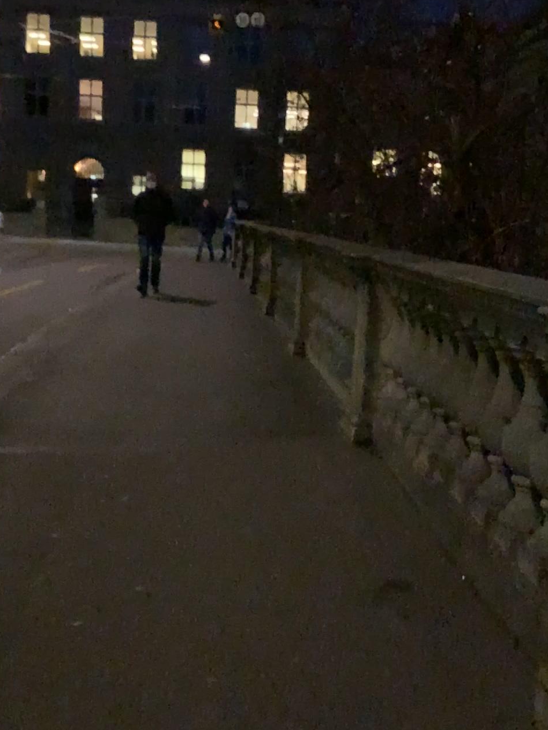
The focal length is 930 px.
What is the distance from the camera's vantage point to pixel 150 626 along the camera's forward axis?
2905 mm

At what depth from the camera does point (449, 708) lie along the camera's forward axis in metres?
2.45

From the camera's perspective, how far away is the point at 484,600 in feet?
10.1

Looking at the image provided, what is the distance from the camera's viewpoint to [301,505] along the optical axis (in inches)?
161

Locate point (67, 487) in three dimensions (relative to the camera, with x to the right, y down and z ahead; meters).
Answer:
(-0.94, 0.56, 4.24)

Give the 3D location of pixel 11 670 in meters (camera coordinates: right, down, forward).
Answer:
(-0.73, 0.85, 2.61)

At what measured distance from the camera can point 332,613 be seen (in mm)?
3025

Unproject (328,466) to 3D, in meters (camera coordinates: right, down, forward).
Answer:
(0.27, 0.51, 4.65)

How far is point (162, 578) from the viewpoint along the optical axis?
3.27 m

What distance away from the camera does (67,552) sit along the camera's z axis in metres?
3.48

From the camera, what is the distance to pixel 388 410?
4.84m

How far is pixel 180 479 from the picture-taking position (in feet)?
14.5
